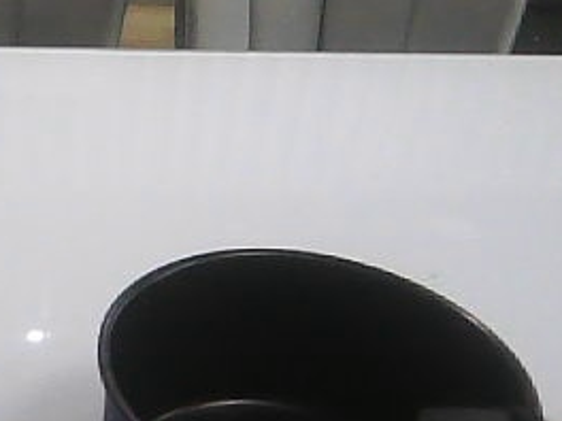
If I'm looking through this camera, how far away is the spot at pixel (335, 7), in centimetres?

142.8cm.

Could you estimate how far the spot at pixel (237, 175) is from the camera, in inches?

29.2in.

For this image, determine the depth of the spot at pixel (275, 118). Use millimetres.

844mm.

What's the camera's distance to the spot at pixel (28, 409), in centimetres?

48.1cm.

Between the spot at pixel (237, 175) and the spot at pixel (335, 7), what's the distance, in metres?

0.737m.

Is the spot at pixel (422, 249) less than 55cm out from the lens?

No.

